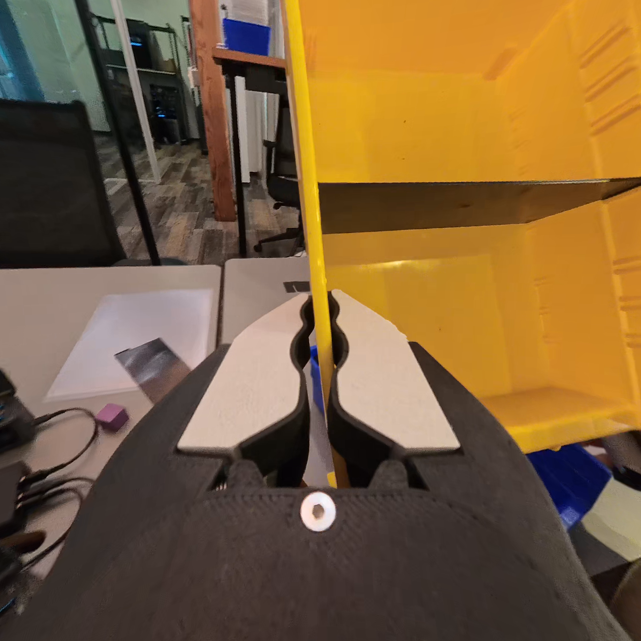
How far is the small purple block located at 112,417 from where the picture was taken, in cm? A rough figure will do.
That's 38 centimeters.

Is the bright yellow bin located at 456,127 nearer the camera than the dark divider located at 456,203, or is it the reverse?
The dark divider is closer.

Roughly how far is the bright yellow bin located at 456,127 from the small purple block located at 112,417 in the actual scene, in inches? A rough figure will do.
I'd say 20 inches.

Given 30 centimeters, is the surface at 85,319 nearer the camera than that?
no

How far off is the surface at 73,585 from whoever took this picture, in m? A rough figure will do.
Around 0.04 meters.

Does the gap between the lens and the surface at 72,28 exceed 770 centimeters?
no

